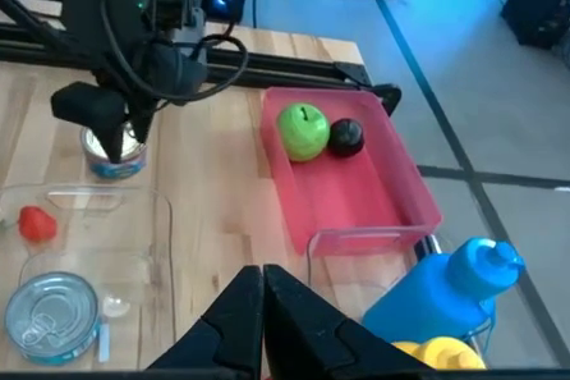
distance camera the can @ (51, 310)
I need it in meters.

0.398

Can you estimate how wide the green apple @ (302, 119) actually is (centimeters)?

6.8

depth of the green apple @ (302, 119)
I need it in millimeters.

573

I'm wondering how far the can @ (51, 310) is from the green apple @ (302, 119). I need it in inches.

15.4

